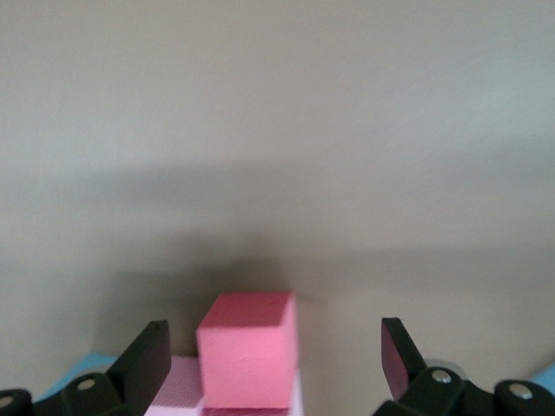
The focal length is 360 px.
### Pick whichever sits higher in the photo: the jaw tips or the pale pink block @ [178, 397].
The jaw tips are higher in the photo.

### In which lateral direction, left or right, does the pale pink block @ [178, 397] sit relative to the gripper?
Left for the pale pink block @ [178, 397].

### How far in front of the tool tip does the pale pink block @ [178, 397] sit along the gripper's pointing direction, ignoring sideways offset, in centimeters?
8.4 cm forward.

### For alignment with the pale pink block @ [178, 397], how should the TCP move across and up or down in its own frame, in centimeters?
Shift 7.6 cm left and 9.8 cm down.

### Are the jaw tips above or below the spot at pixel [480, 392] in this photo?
The jaw tips appear above the spot at pixel [480, 392] in the photo.

